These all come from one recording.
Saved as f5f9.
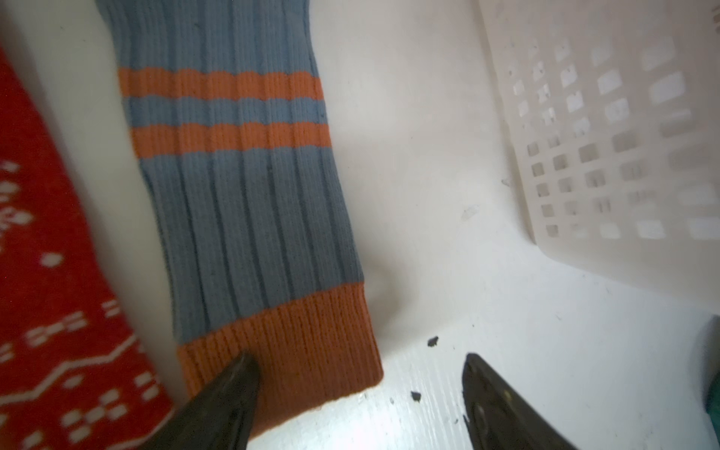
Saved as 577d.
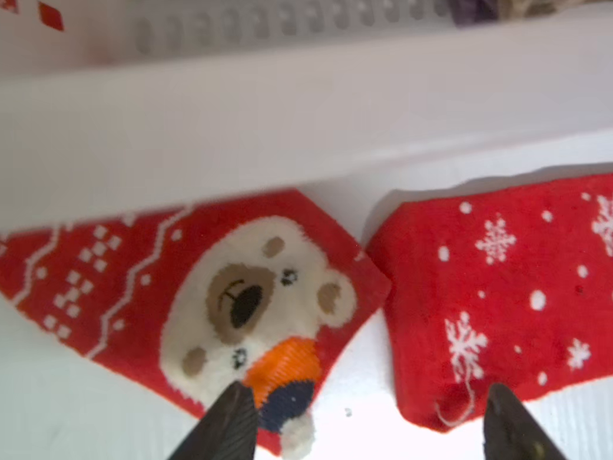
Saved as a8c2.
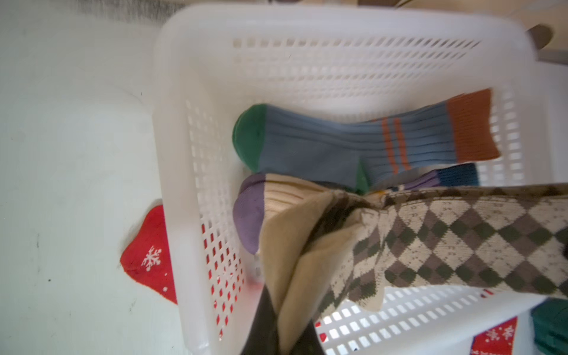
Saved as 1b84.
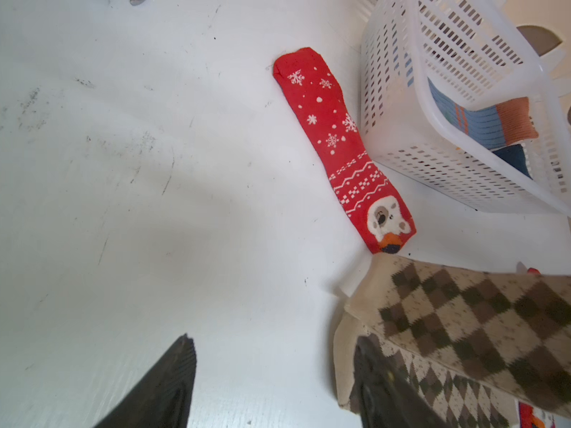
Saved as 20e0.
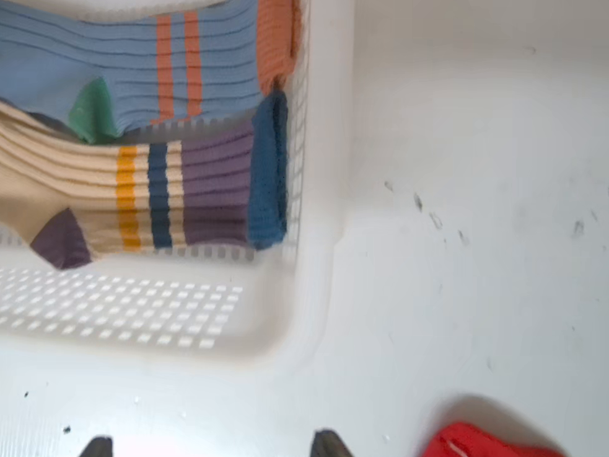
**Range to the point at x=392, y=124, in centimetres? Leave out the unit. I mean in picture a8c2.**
25.7

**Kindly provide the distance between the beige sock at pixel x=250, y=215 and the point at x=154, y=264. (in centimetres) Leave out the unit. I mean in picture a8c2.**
10.7

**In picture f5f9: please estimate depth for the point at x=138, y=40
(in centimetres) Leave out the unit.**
8.8

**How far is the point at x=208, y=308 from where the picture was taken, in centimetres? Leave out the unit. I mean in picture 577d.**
13.7

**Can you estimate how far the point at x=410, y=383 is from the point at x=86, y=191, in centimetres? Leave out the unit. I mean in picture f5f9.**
14.3

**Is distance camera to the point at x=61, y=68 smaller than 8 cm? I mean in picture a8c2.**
no

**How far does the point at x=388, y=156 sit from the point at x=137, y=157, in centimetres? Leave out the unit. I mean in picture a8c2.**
28.9

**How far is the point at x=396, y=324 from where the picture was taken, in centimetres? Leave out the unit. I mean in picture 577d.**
14.5

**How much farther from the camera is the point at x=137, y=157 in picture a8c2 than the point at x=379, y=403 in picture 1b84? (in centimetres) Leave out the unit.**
13.3

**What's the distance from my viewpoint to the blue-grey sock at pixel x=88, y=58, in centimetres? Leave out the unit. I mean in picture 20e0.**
26.3

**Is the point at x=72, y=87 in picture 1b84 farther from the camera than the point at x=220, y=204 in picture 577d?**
yes

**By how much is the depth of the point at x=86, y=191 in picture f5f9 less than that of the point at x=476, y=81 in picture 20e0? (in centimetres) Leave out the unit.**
20.0

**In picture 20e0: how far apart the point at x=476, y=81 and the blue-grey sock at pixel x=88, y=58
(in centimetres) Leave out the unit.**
24.8

